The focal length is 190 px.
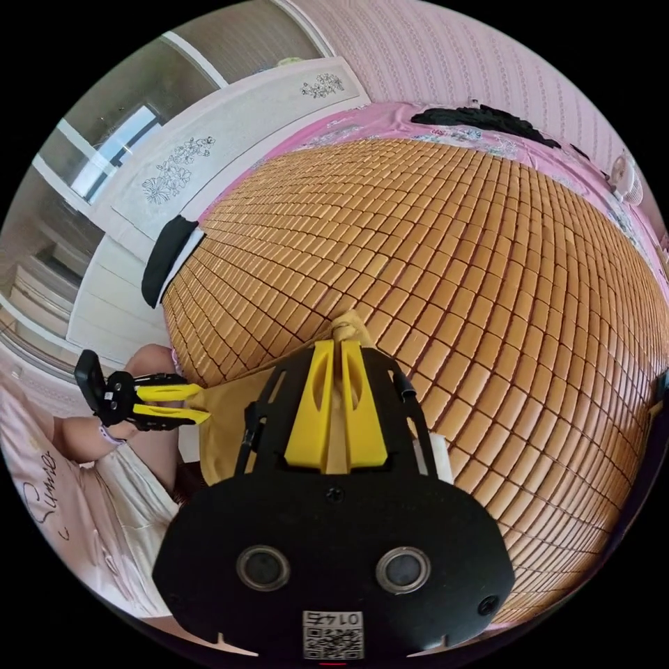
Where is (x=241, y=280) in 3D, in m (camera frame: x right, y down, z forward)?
(-0.190, -0.125, 0.365)

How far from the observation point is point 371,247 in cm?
27.4

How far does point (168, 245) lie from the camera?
54.0cm

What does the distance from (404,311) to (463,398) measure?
0.118 metres

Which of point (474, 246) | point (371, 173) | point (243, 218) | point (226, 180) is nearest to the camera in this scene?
point (474, 246)

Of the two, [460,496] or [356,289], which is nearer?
[460,496]

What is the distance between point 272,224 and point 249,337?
303 mm

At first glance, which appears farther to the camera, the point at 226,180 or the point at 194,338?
the point at 226,180

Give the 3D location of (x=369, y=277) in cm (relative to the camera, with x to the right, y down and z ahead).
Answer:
(4.9, -8.8, 25.5)

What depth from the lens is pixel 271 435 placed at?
0.211ft

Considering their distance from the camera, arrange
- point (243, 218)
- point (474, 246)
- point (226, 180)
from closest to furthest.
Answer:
point (474, 246), point (243, 218), point (226, 180)

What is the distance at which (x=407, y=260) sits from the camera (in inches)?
9.65

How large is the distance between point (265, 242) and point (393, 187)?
0.298 meters

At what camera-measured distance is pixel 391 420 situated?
0.069 meters

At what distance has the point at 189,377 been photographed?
33.5cm

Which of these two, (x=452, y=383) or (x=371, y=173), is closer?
(x=452, y=383)

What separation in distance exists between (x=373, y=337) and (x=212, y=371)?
28.5cm

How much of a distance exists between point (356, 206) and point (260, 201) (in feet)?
1.292

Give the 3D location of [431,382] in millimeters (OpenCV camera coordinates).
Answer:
(100, 42, 184)

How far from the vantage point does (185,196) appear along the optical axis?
26.46 inches

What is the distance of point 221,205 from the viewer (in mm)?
707

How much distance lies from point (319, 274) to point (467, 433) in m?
0.280

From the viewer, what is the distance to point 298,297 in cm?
28.5
